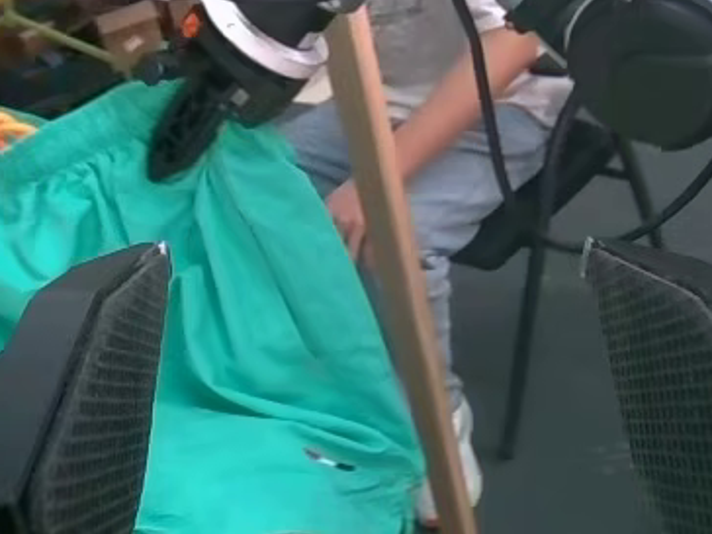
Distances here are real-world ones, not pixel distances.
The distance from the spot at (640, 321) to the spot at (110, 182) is 36.3 cm.
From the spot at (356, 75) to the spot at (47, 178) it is 26.1 cm.
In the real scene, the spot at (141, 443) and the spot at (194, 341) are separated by 33.0 cm, point to point.
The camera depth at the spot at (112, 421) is 7.9 cm.
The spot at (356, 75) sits 58.7 cm from the camera.
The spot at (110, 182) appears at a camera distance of 41.2 cm.
